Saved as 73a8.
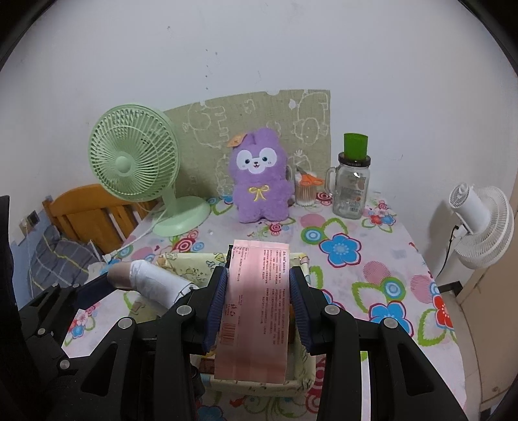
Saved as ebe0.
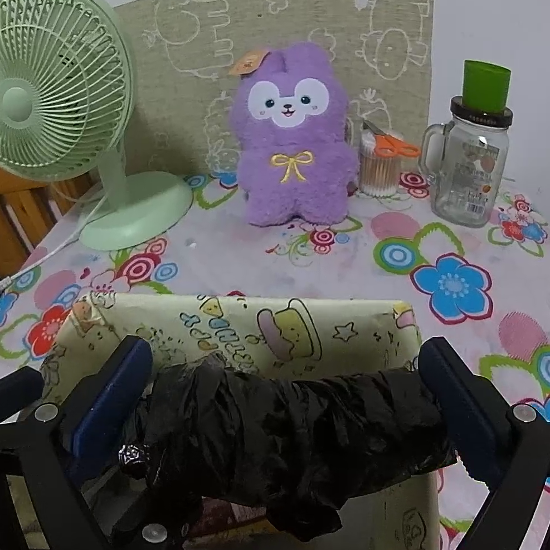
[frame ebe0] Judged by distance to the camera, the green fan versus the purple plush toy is closer.
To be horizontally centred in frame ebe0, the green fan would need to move right.
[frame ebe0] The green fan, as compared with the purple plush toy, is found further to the left in the image.
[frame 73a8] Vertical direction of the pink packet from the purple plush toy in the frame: down
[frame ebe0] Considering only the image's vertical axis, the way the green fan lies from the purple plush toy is up.
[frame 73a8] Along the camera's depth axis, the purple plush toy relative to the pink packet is farther.
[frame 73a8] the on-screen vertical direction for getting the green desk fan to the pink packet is down
